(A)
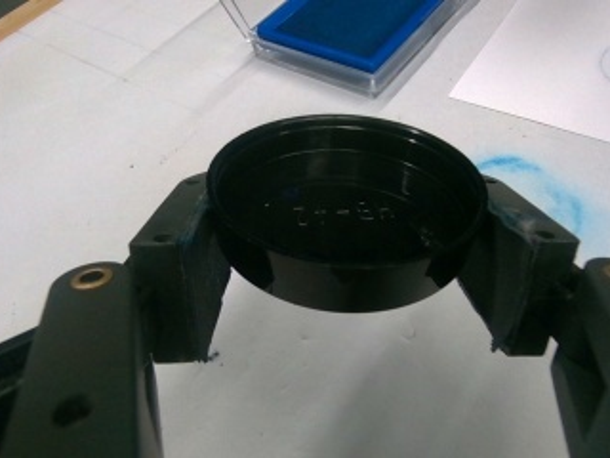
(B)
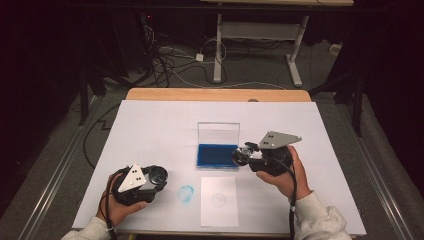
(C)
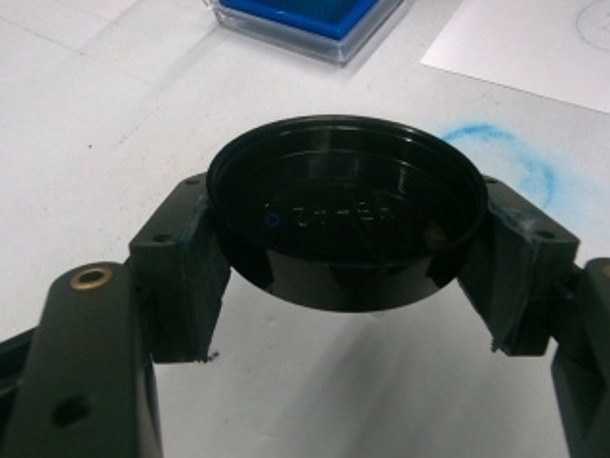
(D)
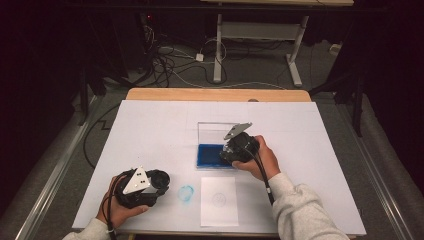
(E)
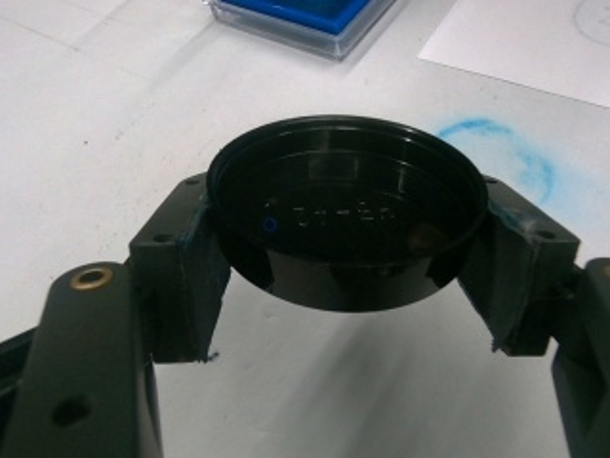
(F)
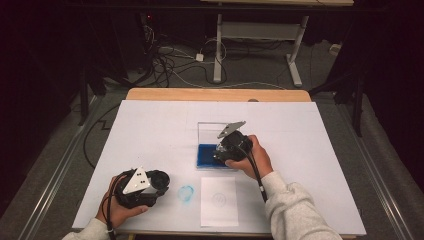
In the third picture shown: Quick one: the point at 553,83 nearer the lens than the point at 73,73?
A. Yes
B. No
A.
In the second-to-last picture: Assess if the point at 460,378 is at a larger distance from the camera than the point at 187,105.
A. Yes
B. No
B.
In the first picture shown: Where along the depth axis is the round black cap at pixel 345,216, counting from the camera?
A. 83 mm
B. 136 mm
A.
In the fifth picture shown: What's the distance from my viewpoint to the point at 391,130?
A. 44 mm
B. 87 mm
B.
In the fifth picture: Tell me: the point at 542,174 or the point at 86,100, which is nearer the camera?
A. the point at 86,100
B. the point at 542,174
B.
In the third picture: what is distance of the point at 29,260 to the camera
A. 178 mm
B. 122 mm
A.
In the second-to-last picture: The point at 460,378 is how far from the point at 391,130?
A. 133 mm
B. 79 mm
B.
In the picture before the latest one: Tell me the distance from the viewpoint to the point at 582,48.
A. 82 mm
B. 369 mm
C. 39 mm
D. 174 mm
D.
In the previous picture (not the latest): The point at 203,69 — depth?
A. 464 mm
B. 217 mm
B.
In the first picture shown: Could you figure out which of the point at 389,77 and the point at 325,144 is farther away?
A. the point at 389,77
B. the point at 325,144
A.
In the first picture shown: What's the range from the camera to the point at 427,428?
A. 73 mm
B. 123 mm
B.
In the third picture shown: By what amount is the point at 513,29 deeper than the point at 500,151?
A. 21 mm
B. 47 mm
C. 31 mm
C.
